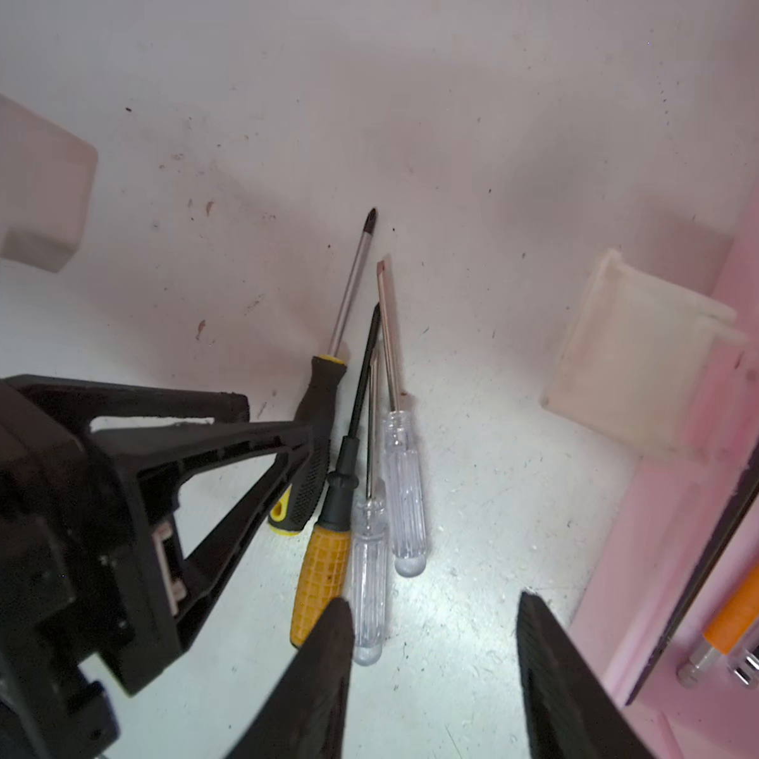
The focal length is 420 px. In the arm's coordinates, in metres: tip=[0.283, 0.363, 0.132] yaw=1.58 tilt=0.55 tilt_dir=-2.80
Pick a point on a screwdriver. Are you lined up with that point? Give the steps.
Screwdriver: at (293, 510)
Going straight down, the gripper lands at: (470, 500)
Offset right in the picture ~ -0.081 m
Offset up in the picture ~ -0.002 m
Picture right, in the arm's axes = (cos(yaw), sin(yaw)) = (cos(1.58), sin(1.58)) = (-0.009, 1.000)
Picture up, in the arm's axes = (-sin(yaw), cos(yaw)) = (-1.000, -0.009)
Move = offset right * picture right + offset up * picture up = -0.081 * (-0.009, 1.000) + (-0.002) * (-1.000, -0.009) = (0.003, -0.081) m
Goal = tip + move = (0.283, 0.363) + (0.003, -0.081) = (0.286, 0.282) m
Distance to move = sqrt(0.003**2 + (-0.081)**2) = 0.081 m
Lined up (within 0.02 m)? 0.081 >= 0.02, so no
